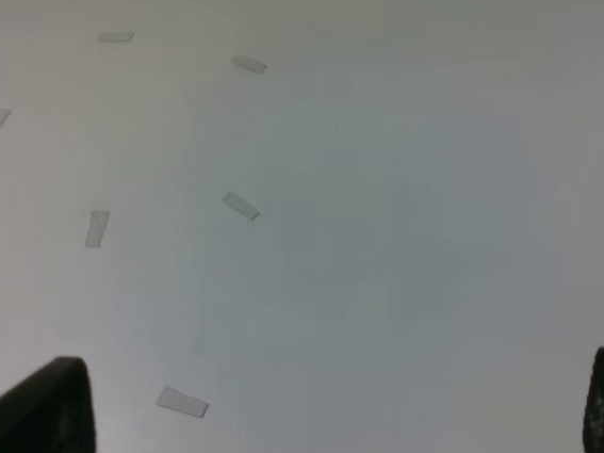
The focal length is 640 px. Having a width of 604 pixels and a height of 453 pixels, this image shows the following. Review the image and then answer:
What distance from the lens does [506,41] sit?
0.516 m

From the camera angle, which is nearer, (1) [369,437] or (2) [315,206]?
(1) [369,437]

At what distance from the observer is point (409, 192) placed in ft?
1.444

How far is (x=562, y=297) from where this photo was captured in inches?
15.02

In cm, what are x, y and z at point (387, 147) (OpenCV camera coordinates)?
(6.2, -5.7, 46.6)

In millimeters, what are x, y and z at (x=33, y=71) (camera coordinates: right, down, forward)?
(-229, -132, 560)

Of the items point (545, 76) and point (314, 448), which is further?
point (545, 76)

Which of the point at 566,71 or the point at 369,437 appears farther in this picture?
the point at 566,71

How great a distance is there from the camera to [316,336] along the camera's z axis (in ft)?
1.266

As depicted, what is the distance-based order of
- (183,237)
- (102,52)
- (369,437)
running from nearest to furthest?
(369,437)
(183,237)
(102,52)

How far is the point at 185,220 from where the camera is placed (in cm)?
44.9

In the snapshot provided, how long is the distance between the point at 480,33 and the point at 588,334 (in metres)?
0.269

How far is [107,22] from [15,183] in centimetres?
18.6

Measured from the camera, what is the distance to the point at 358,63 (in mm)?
521

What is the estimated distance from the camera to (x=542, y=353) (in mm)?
364

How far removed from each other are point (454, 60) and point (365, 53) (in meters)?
0.071

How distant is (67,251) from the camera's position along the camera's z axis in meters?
0.445

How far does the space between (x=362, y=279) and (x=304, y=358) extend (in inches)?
2.50

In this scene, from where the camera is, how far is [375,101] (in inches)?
19.46

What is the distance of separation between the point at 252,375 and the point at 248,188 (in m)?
0.142

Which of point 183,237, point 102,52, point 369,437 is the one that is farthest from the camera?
point 102,52

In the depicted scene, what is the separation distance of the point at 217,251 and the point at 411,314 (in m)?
0.136

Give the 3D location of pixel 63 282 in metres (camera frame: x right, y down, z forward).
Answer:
(-0.158, 0.037, 0.430)
